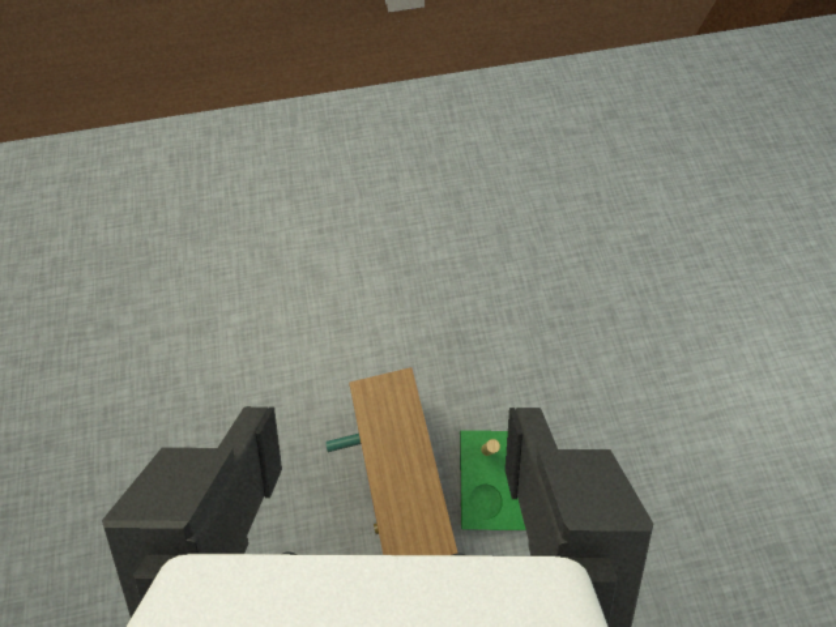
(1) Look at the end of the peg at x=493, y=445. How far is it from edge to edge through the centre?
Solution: Approx. 12mm.
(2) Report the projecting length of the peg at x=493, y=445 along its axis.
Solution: Approx. 44mm.
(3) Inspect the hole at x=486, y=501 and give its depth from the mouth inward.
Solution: Approx. 7mm.
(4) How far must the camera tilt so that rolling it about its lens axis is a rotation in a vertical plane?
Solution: Approx. 70°.
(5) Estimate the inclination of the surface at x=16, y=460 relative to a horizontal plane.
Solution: Approx. 0°.
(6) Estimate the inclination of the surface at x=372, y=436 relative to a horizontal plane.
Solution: Approx. 0°.
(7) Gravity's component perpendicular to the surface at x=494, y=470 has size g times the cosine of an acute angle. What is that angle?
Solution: Approx. 0°.
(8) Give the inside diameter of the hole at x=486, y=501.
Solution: Approx. 33mm.
